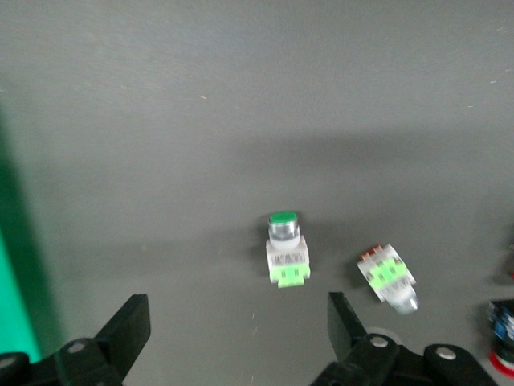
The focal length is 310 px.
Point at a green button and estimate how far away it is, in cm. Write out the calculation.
Position in the image: (281, 217)
Edges: (270, 217), (296, 217)
Apparent span = 296 - 270 = 26 px
Actual span: about 2.4 cm
Depth = focal length * actual span / apparent span = 310 * 2.4 / 26 = 28.6 cm
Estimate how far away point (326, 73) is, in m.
0.26
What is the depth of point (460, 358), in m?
0.09
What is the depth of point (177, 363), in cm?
34.4
